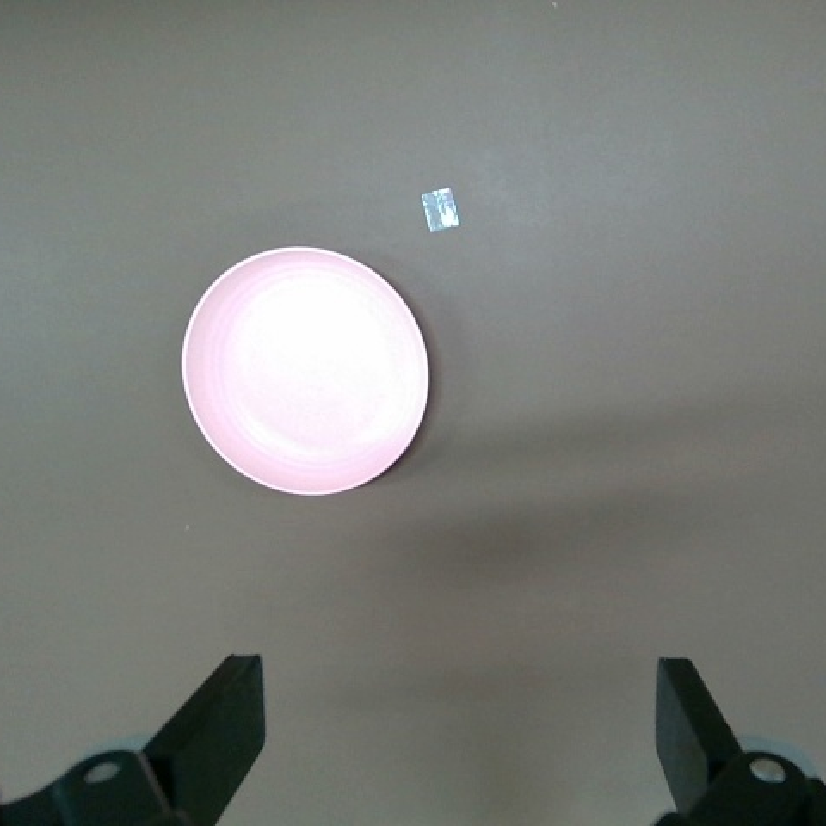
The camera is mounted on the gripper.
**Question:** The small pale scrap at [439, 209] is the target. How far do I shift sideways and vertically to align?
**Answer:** left by 4.2 cm, up by 19.7 cm

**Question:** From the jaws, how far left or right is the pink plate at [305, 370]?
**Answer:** left by 15.5 cm

